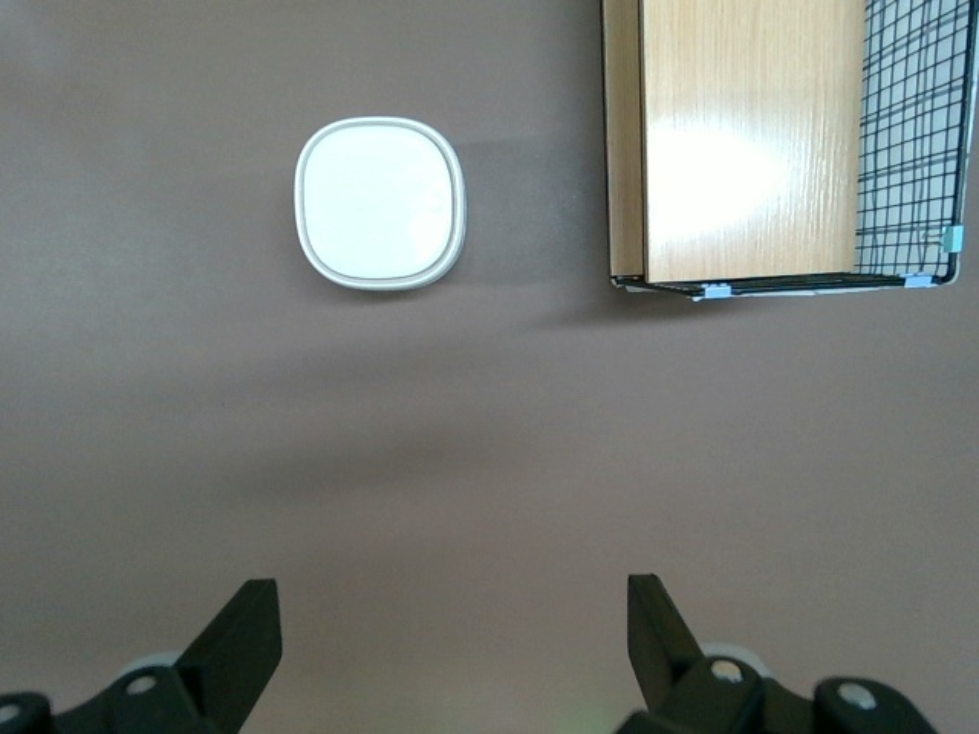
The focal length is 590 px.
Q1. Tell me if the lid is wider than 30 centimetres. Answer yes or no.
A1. no

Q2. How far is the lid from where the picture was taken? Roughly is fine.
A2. 45 centimetres.

